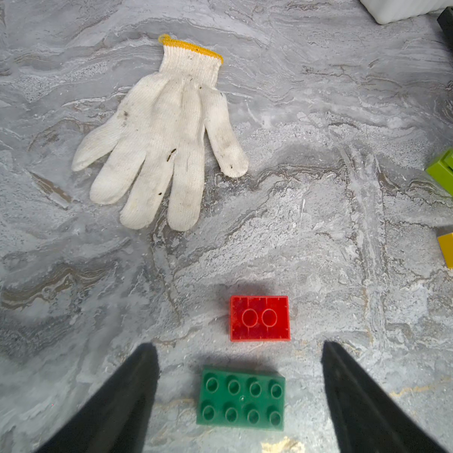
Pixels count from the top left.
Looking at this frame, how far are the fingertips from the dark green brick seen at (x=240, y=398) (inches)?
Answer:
4.7 in.
